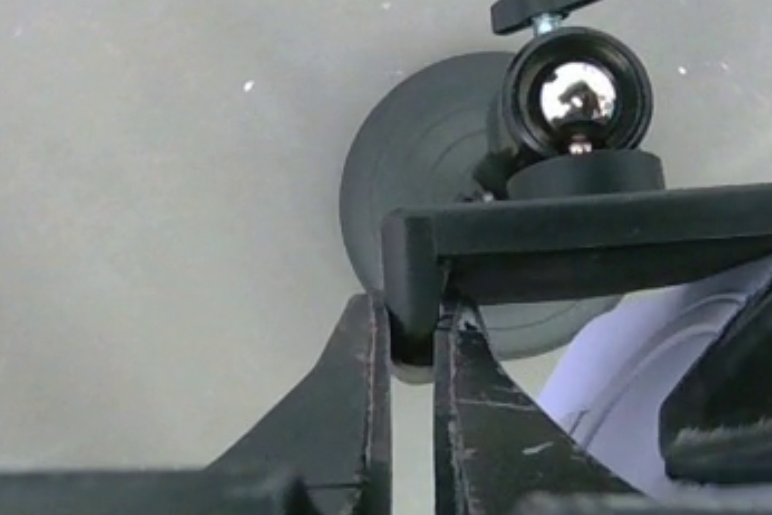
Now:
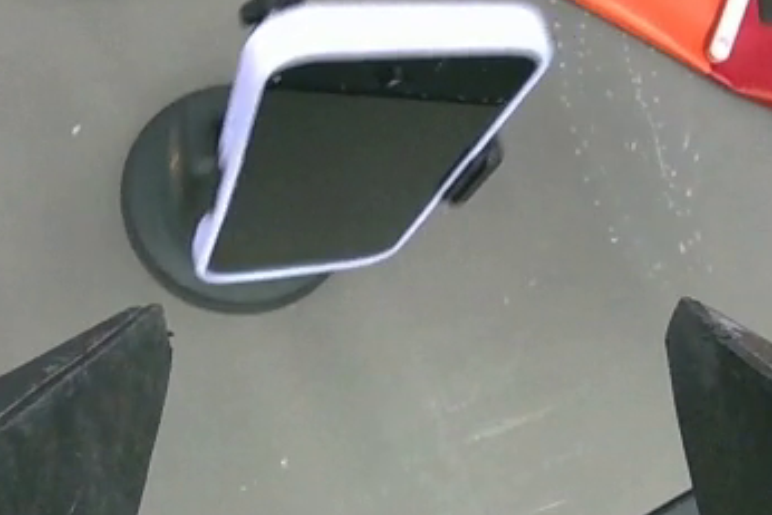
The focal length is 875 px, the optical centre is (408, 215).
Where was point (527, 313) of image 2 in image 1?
out of view
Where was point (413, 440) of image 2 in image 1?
hidden
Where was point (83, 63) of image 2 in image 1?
[240, 5]
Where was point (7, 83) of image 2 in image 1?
[165, 53]
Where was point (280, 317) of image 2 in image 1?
hidden
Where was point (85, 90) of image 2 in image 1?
[250, 36]
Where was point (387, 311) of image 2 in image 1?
hidden
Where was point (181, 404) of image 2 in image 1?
hidden
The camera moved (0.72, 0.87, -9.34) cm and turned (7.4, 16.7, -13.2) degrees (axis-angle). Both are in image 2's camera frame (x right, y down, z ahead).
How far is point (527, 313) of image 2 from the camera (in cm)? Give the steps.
Same point in image 1: out of view, so can't triangulate
Depth by eye: about 45.0 cm
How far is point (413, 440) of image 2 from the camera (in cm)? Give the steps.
Same point in image 1: hidden, so can't triangulate
Depth by eye: about 42.0 cm
